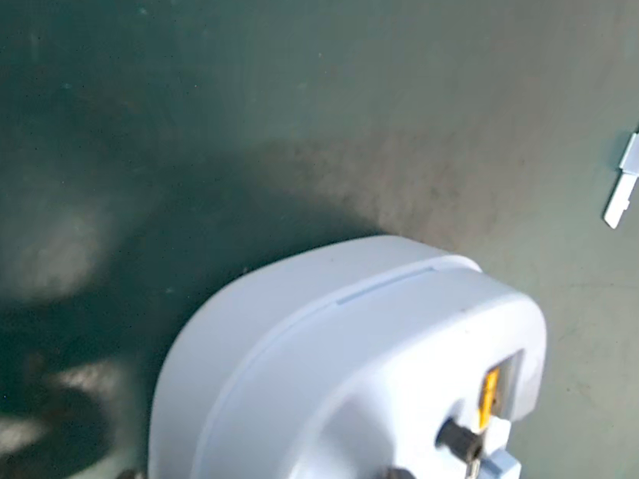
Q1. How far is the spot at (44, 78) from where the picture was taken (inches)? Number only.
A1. 2.8

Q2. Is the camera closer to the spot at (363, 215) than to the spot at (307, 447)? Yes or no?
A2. no

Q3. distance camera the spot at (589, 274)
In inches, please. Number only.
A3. 9.5

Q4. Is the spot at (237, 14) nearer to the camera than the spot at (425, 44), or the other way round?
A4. spot at (237, 14)

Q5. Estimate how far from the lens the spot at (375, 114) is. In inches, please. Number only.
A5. 4.7

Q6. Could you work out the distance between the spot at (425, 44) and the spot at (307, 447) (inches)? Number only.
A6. 3.5

